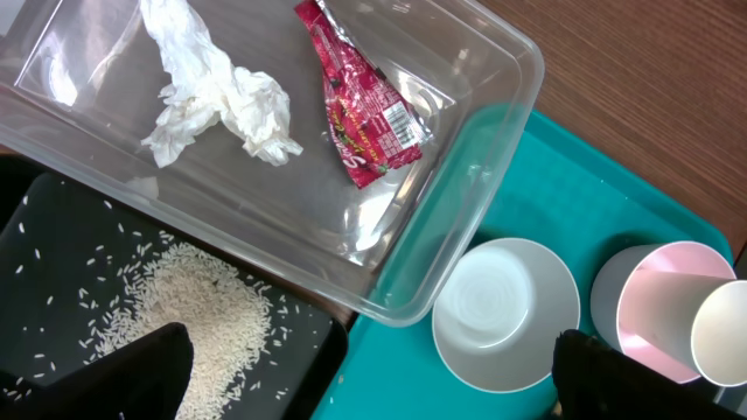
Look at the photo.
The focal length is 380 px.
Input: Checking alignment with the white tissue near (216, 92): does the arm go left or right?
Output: Left for the white tissue near (216, 92).
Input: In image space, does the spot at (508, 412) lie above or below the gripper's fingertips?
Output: In the picture, the spot at (508, 412) is below the gripper's fingertips.
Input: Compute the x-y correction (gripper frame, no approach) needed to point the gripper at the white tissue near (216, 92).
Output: Move the gripper 9.9 centimetres left and 3.4 centimetres up.
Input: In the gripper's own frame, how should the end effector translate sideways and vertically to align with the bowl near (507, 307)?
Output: The sideways and vertical offset from the gripper's axis to the bowl near (507, 307) is 11.7 centimetres right and 15.0 centimetres down.
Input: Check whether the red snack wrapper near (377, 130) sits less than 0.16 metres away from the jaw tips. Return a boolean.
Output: false
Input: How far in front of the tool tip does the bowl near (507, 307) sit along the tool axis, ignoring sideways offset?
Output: Approx. 19.1 centimetres.
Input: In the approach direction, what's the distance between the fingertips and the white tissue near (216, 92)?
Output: 17.6 centimetres ahead.
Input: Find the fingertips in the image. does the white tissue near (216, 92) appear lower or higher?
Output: In the image, the white tissue near (216, 92) appears higher than the fingertips.
